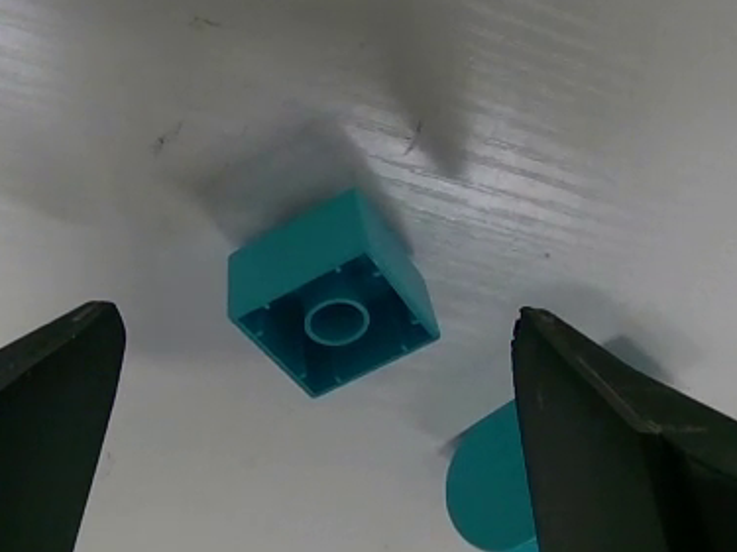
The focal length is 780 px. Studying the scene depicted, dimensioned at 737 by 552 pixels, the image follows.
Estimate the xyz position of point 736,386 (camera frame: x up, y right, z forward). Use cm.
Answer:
(-3.1, 10.4, 22.4)

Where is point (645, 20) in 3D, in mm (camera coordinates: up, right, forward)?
(48, 52, 143)

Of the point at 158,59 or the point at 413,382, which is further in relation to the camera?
the point at 413,382

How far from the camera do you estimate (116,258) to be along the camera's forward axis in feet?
0.536

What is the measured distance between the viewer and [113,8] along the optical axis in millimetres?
128

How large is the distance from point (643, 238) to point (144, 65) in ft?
0.383

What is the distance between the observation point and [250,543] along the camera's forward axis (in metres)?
0.246

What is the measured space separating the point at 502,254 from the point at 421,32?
0.194 feet

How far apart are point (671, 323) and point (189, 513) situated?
14.6cm

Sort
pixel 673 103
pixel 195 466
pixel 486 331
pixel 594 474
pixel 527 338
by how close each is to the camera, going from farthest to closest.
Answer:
pixel 195 466
pixel 486 331
pixel 673 103
pixel 527 338
pixel 594 474

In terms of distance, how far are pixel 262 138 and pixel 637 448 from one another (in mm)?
93

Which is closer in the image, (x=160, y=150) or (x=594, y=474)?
(x=594, y=474)

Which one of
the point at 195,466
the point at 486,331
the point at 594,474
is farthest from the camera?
the point at 195,466

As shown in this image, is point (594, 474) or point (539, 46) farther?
point (539, 46)

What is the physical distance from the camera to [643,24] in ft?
0.471

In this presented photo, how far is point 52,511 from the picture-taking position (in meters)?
0.116

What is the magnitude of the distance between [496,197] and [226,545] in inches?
5.80

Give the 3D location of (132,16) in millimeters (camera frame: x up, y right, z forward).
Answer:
(45, -41, 129)

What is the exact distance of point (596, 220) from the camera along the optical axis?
0.573ft

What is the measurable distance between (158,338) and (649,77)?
121 mm

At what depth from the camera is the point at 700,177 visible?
170 millimetres

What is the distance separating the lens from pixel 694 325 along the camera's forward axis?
0.204 metres

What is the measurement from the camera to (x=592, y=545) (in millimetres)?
100
